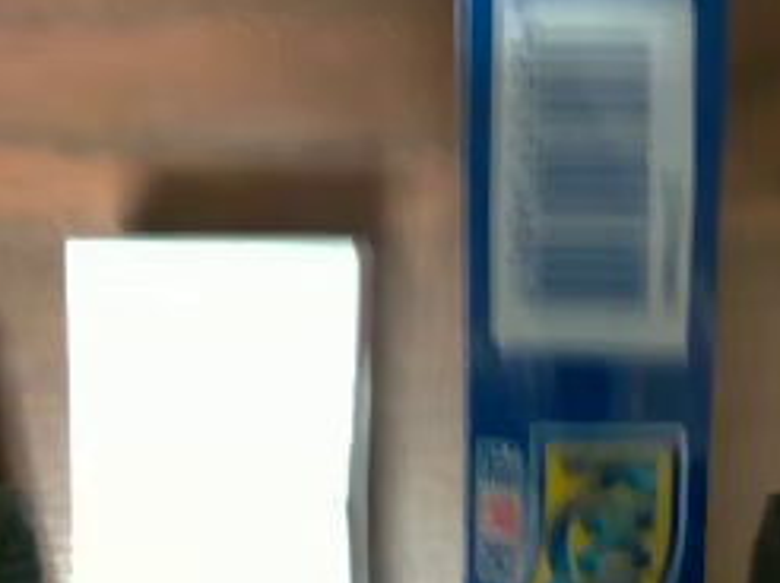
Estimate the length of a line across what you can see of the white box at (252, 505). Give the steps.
Actual size ≈ 5.0 cm
Endpoints: (71, 505), (359, 505)
Size in pixels = 359 - 71 = 288 px
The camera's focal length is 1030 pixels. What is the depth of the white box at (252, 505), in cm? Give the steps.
Distance = focal length · actual size / size in pixels = 1030 · 5.0 / 288 = 17.9 cm
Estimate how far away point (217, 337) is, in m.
0.18
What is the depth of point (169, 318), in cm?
17.7
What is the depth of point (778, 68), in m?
0.20
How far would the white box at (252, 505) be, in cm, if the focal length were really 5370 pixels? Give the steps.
Distance = focal length · actual size / size in pixels = 5370 · 5.0 / 288 = 93.2 cm
